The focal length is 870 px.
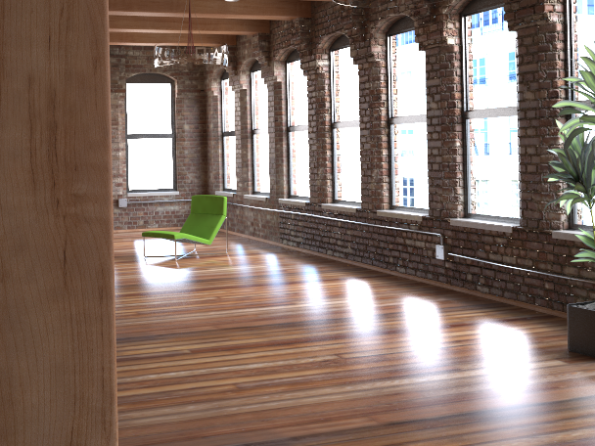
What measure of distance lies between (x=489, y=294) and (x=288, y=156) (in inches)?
203

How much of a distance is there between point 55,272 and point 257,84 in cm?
1243

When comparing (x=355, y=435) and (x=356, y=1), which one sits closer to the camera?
(x=355, y=435)

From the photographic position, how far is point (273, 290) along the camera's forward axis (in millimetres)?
8698

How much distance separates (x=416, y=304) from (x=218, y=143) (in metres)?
8.13

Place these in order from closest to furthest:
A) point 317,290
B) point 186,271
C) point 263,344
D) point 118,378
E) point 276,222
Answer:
1. point 118,378
2. point 263,344
3. point 317,290
4. point 186,271
5. point 276,222

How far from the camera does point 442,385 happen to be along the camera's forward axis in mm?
5241

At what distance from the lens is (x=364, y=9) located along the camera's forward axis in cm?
988

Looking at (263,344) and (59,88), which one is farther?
(263,344)

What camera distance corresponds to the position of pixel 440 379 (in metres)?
5.39

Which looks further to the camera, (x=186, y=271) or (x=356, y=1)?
(x=186, y=271)

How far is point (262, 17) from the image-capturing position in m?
11.0

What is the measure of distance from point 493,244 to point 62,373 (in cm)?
687

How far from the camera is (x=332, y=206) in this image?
11037mm

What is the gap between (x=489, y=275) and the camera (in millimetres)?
8130

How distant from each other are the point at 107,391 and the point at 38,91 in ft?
1.81

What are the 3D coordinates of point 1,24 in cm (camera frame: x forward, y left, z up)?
(144, 51, 34)

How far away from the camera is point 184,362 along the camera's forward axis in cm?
582

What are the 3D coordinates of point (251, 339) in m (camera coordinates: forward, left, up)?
(6.49, 0.35, -0.86)

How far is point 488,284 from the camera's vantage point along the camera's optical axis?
26.7ft

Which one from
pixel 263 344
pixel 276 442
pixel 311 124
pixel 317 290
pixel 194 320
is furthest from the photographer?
pixel 311 124

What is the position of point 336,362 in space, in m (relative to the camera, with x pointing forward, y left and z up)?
(5.81, -0.25, -0.91)

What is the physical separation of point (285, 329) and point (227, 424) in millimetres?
2376
